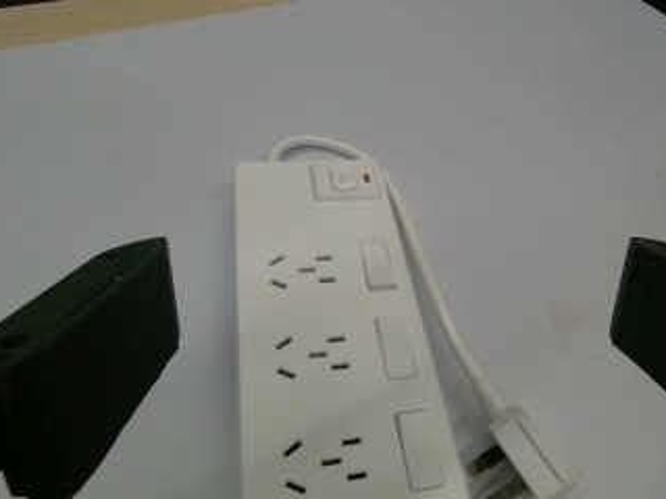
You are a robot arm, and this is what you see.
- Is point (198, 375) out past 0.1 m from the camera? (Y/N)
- Y
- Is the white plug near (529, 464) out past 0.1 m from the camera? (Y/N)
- Y
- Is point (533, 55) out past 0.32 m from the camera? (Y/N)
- Y
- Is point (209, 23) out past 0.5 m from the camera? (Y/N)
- N
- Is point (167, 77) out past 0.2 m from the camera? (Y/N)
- Y
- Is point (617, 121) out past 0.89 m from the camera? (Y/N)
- N
